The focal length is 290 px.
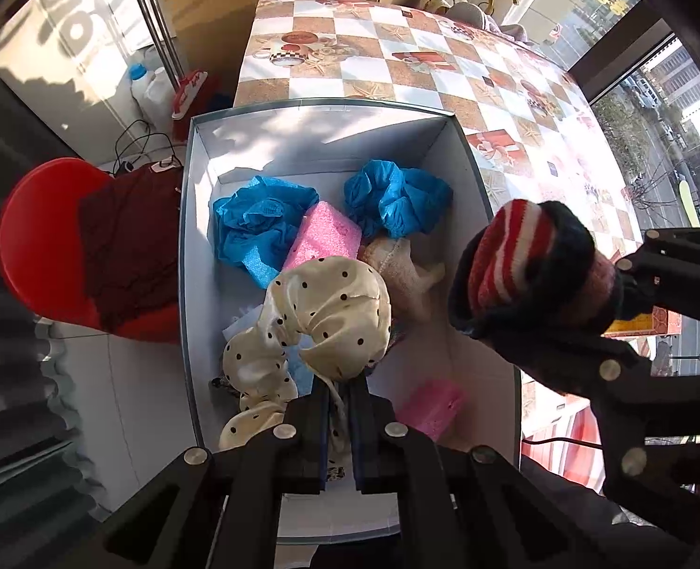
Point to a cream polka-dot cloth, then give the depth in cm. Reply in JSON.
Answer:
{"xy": [338, 320], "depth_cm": 10.5}

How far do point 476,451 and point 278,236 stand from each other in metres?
0.186

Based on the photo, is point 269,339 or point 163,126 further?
point 163,126

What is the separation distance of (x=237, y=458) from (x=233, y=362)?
4.9cm

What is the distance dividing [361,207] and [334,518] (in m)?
0.230

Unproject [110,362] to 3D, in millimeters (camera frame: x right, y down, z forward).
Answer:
(-769, 241, 665)

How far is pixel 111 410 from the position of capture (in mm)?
638

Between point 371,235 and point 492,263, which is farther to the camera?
point 371,235

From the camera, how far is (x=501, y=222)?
83 millimetres

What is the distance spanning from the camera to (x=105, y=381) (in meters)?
0.651

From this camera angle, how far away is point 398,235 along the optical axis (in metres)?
0.224

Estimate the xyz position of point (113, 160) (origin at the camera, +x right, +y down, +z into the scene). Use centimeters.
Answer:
(-88.6, -49.6, 74.9)

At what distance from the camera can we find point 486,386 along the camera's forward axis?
0.199 m

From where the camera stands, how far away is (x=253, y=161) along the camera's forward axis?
0.763 feet

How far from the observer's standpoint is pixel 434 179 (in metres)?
0.221

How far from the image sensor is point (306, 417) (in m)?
0.085

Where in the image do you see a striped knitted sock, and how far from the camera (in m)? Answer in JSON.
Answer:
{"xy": [526, 273], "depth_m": 0.073}

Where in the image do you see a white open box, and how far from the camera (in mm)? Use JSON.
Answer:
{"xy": [188, 282], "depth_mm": 147}

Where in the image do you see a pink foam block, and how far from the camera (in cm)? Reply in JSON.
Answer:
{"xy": [326, 237], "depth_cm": 20.2}

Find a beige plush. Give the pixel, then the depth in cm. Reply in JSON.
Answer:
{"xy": [408, 277], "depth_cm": 21.6}

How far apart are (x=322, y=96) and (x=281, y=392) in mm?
323

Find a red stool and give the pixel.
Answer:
(42, 245)

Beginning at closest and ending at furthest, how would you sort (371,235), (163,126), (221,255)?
(221,255) → (371,235) → (163,126)
